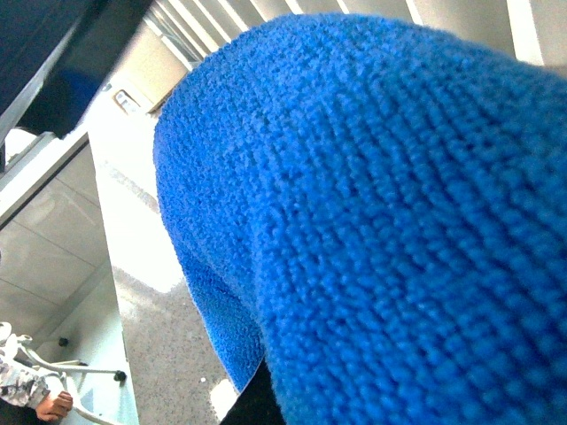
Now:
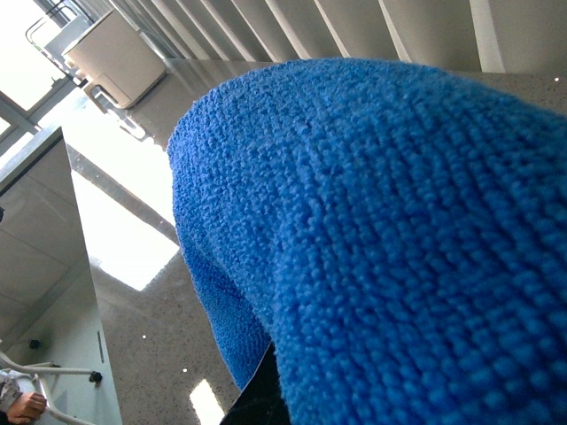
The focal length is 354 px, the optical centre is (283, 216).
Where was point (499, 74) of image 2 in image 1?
[537, 68]
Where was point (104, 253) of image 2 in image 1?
[125, 257]
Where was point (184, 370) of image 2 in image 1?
[202, 379]
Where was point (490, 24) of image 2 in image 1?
[528, 13]
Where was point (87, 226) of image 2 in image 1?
[110, 229]
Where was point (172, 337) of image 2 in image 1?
[190, 345]
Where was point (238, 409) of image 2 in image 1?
on the gripper
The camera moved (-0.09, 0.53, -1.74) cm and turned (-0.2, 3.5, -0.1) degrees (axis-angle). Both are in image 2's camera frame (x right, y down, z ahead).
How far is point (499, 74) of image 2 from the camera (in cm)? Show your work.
In image 1: (537, 68)
Lens distortion: small
With the camera's turn undone = (537, 68) rotated by (0.2, -3.5, 0.1) degrees = (506, 73)
Parallax in x = 506 − 499 = 7 px, too small to triangulate
Depth by eye ≈ 50.1 cm
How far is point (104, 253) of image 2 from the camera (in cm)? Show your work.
In image 1: (125, 257)
Lens distortion: small
With the camera's turn undone = (125, 257) rotated by (0.2, -3.5, 0.1) degrees = (98, 257)
Parallax in x = 98 − 104 = -6 px, too small to triangulate
Depth by eye ≈ 78.4 cm
